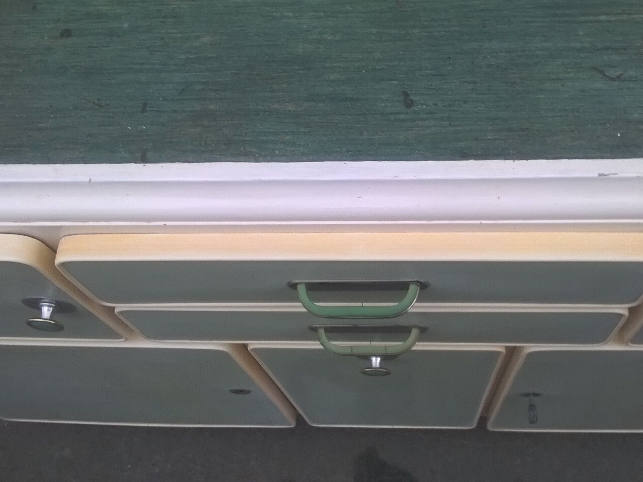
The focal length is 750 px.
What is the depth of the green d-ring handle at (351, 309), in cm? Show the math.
Edge pixels: (294, 285), (425, 285)
Actual size ≈ 10.1 cm
Apparent size = 425 - 294 = 131 px
Depth = focal length · actual size / apparent size = 750 · 10.1 / 131 = 57.8 cm
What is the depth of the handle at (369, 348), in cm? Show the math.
Edge pixels: (310, 327), (424, 328)
Actual size ≈ 10.4 cm
Apparent size = √((424 - 310)² + (328 - 327)²) = 114 px
Depth = focal length · actual size / apparent size = 750 · 10.4 / 114 = 68.4 cm
